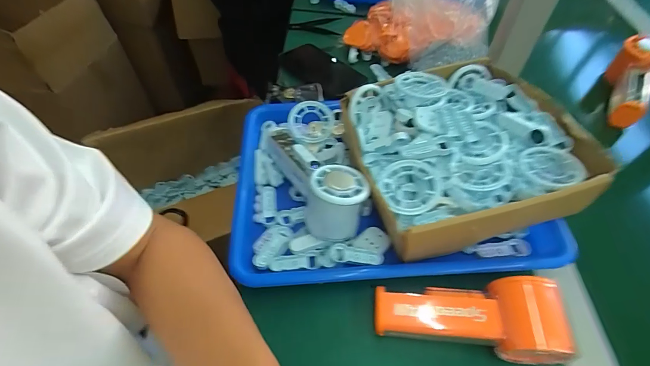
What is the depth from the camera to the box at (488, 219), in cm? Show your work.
Edge pixels: (377, 211), (597, 140)
Real size parallel to the image plane ≈ 24.8 cm
Size in the image = √((597 - 377)² + (211 - 140)²) = 231 px
Focal length ≈ 340 px
Depth = focal length × real size / size in the image = 340 × 24.8 / 231 = 36.5 cm
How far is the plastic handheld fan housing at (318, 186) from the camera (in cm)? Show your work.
Edge pixels: (283, 130), (339, 241)
Real size parallel to the image plane ≈ 13.5 cm
Size in the image = √((339 - 283)² + (241 - 130)²) = 124 px
Depth = focal length × real size / size in the image = 340 × 13.5 / 124 = 37.0 cm
